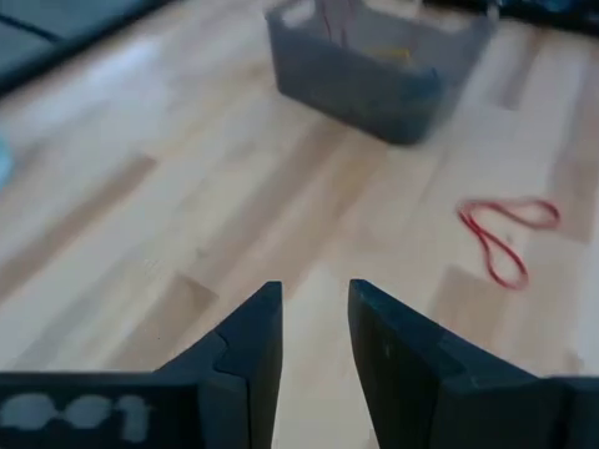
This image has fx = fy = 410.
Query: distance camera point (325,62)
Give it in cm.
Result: ~38.1 cm
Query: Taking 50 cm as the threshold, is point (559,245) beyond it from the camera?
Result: no
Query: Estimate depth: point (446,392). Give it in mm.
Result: ~59 mm
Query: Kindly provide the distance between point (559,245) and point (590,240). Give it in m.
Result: ~0.028 m
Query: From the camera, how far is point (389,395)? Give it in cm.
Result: ~7.9 cm
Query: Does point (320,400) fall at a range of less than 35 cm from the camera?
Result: yes
